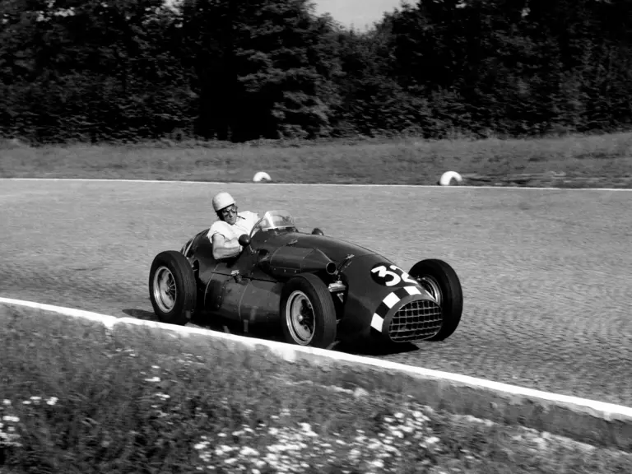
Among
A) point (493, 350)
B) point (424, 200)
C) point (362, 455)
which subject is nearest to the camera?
point (362, 455)

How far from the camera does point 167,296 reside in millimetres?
7746

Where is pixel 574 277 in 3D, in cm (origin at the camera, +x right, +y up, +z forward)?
(272, -43, 959)

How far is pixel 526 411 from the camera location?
4.75 meters

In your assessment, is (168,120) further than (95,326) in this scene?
Yes

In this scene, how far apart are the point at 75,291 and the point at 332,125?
27.0 m

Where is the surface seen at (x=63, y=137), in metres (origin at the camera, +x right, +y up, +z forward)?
(-9.69, 3.81, 35.00)

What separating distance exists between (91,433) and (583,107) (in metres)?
29.3

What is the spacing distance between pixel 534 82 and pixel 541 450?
29.9 meters

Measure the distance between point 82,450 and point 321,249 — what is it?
9.71 ft

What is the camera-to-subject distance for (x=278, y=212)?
24.0 feet

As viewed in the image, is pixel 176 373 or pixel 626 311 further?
pixel 626 311

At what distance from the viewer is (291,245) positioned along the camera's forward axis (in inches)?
272

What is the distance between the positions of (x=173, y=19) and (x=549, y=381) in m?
40.8

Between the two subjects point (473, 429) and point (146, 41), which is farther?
point (146, 41)

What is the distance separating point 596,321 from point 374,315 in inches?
96.4

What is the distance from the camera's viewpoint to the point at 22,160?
27.0 metres

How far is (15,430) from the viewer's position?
4.33 m

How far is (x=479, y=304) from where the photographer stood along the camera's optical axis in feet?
27.4

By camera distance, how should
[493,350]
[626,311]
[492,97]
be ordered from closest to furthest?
[493,350]
[626,311]
[492,97]

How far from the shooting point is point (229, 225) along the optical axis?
770 cm

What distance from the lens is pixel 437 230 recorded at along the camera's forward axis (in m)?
12.9

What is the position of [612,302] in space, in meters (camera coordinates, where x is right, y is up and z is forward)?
(2.73, -0.60, 8.38)
